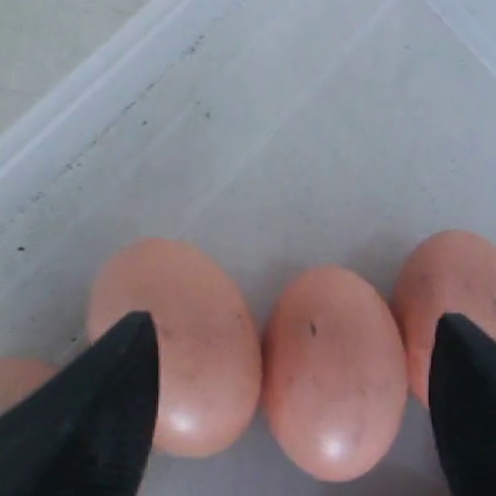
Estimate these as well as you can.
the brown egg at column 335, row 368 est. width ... 3.9 cm
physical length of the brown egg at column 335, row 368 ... 5.6 cm
